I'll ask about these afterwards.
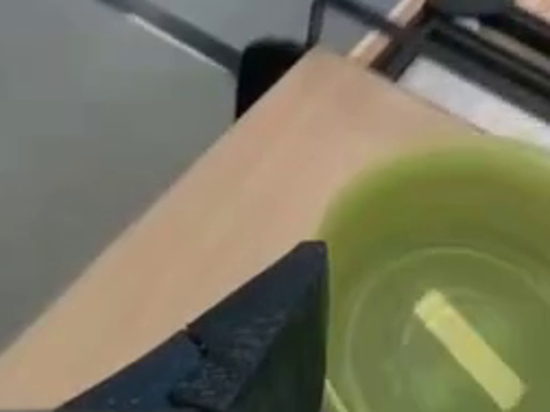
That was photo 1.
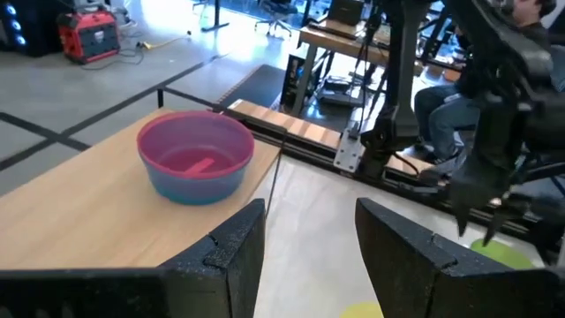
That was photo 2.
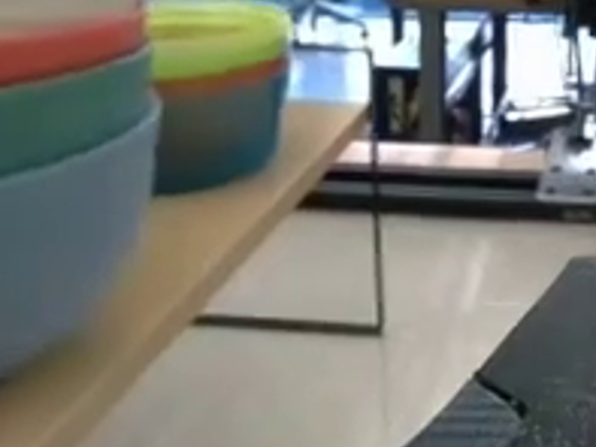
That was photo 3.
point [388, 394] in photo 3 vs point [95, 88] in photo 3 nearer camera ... point [95, 88] in photo 3
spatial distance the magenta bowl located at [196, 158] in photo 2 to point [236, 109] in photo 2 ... 0.453 meters
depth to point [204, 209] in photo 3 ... 0.436 meters
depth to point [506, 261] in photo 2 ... 0.497 meters
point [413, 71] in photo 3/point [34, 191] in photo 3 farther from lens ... point [413, 71] in photo 3
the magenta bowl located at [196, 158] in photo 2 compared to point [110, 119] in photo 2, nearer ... the magenta bowl located at [196, 158] in photo 2
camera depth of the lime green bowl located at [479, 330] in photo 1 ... 0.239 meters
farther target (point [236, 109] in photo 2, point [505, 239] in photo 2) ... point [236, 109] in photo 2
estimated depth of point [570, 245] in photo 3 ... 0.730 meters
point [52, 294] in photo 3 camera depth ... 0.288 meters
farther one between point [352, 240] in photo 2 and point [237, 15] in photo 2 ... point [237, 15] in photo 2
